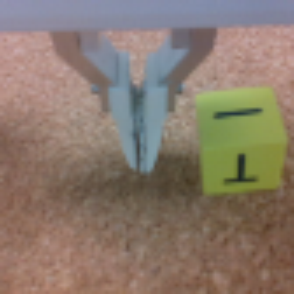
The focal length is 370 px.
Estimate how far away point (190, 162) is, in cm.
18.6
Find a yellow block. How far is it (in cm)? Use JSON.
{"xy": [243, 134], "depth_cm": 14.8}
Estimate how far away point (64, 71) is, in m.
0.250
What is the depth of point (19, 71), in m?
0.257
